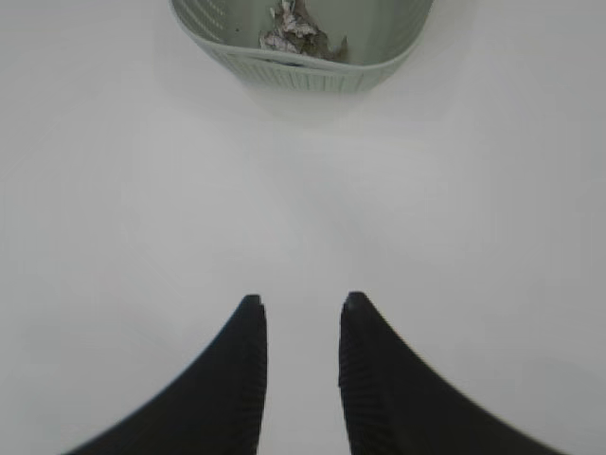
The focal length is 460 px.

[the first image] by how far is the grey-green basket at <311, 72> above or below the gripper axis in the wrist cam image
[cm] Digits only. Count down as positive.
-3.4
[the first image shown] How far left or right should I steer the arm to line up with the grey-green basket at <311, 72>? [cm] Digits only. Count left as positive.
-1.0
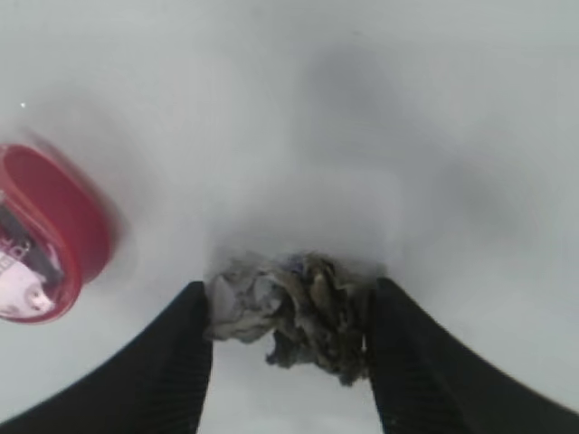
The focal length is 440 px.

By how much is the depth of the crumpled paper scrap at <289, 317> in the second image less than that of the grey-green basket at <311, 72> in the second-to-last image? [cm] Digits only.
15.8
